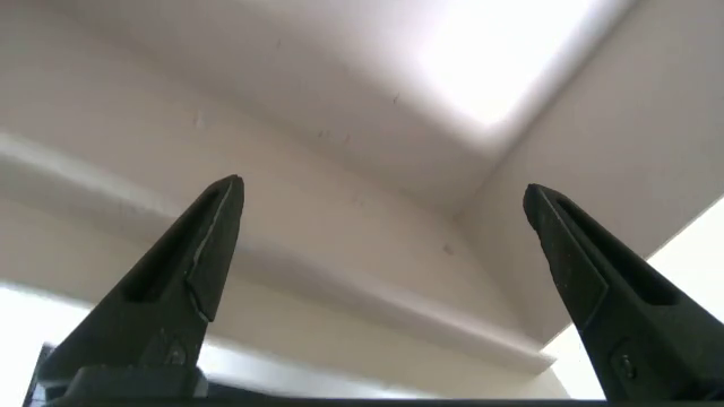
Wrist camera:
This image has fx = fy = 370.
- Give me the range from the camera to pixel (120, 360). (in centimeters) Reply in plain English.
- Along the camera's viewing axis, pixel (120, 360) is 6.6 centimeters out.
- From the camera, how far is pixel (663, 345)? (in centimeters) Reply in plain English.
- From where the picture was taken, pixel (663, 345) is about 7.0 centimeters away.
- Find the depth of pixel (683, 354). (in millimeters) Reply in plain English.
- In this image, the depth of pixel (683, 354) is roughly 67 millimeters.
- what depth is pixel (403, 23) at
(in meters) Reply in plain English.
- Pixel (403, 23) is at a depth of 0.237 meters.
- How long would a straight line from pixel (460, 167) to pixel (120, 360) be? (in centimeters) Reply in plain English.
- Pixel (460, 167) and pixel (120, 360) sit about 26.3 centimeters from each other.
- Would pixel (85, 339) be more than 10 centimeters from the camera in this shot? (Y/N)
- N
